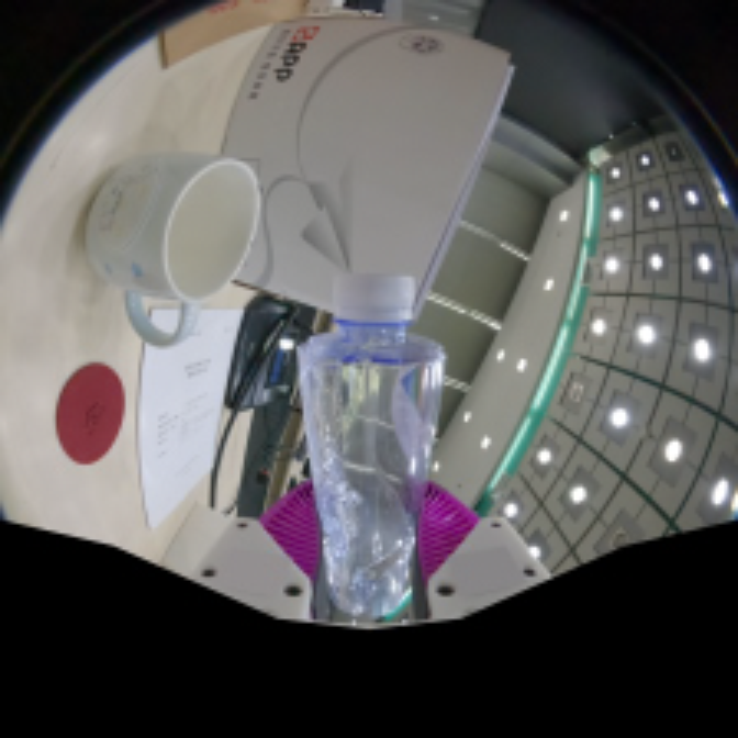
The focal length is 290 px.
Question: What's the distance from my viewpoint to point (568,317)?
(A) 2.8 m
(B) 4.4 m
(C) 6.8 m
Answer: A

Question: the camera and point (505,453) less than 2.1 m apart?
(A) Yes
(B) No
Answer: B

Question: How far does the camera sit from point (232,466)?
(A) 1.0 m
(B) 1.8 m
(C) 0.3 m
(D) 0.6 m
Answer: D

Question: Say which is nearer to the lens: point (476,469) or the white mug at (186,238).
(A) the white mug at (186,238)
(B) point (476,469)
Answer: A

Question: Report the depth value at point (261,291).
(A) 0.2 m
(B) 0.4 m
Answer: B

